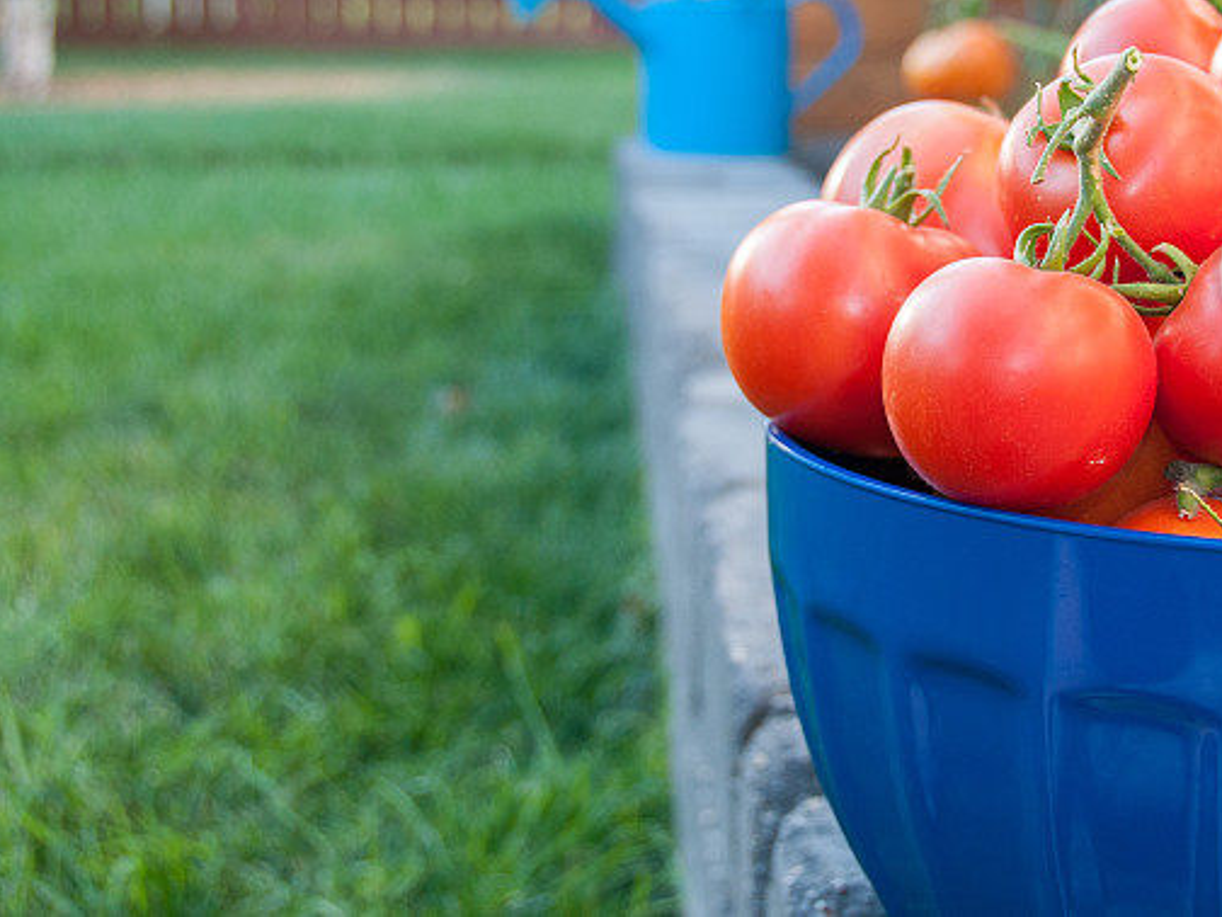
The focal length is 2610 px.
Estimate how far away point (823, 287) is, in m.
0.608
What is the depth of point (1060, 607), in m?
0.574
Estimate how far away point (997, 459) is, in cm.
57.9
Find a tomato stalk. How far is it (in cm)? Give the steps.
Position in the image: (1094, 200)
Opposite edges: (1072, 57), (1128, 297)
Size in the image = √((1128 − 1072)² + (297 − 57)²) = 246 px
Physical size ≈ 5.5 cm
Distance from the camera = focal length × physical size ÷ size in the image = 2610 × 5.5 ÷ 246 = 58.4 cm
